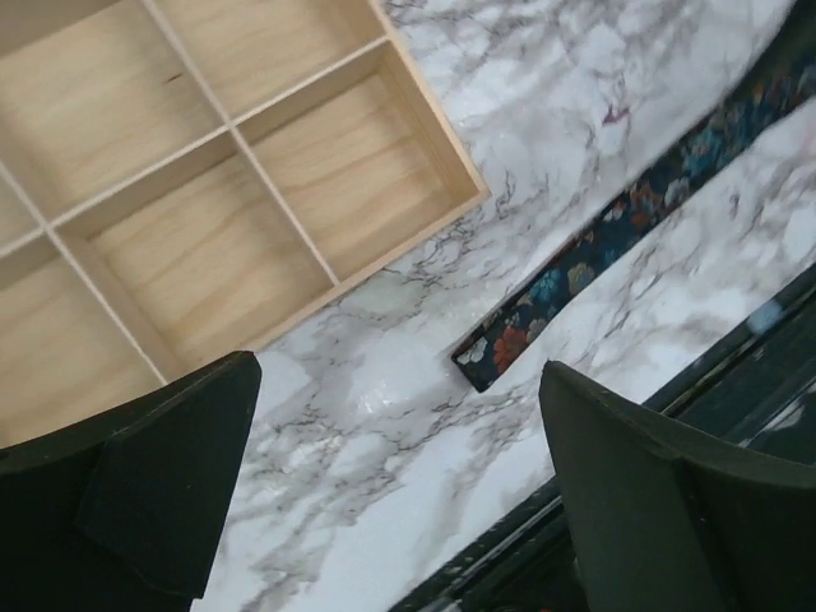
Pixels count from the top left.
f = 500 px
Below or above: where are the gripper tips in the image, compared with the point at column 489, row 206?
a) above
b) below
b
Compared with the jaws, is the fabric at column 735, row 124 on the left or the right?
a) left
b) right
b
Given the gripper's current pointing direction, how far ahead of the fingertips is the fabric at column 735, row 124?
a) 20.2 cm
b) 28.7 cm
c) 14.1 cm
b
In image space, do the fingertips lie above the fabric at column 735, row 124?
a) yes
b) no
b
